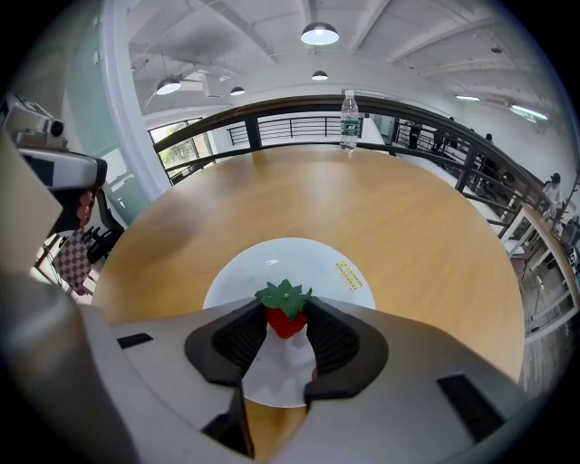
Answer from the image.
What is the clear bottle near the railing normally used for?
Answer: It is normally used for holding water or another drink.
Tell me the distance from the camera to point [237, 273]. No need to be exact. Tell me briefly.
Answer: Point [237, 273] sits about 14 cm away.
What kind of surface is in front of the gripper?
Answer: It is a light brown tabletop with a wood-like look.
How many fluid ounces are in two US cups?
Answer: There are 16 US fluid ounces in two US cups.
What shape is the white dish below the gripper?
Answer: The white dish is round.
Of the dark railing near [271, 119] and the spot near [285, 312], is the latter farther from the camera?
Answer: No.
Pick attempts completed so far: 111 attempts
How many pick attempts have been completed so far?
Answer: So far, 111 pick attempts have been completed.
